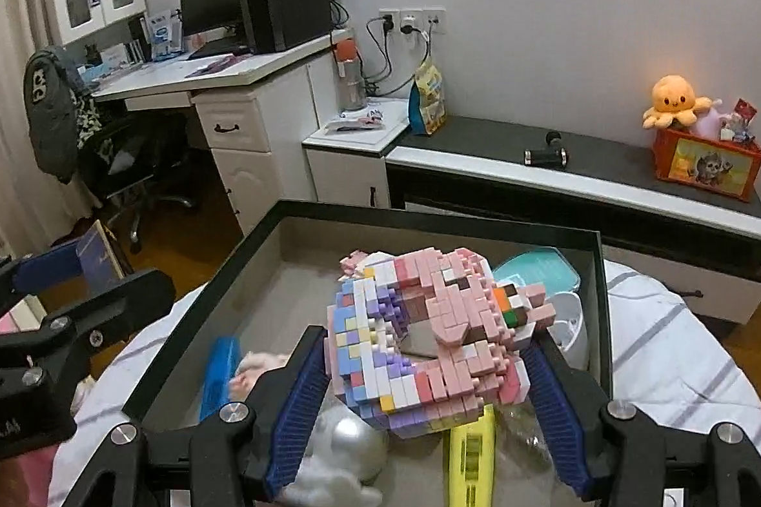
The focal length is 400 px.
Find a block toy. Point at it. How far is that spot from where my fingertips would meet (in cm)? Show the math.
Where the fingertips would meet: pixel (426, 345), depth ~ 12.9 cm
Block toy: pixel (483, 321), depth ~ 9.6 cm
Ahead = object depth - fingertip depth = 9.6 - 12.9 = -3.3 cm
Right of the fingertips ~ 1.4 cm
Down from the fingertips ~ -1.5 cm
Distance = sqrt(ahead**2 + right**2 + down**2) = sqrt((-3.3)**2 + 1.4**2 + (-1.5)**2) = 3.9 cm
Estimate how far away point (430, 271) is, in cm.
11.0
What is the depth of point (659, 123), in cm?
91.9
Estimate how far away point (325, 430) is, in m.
0.19
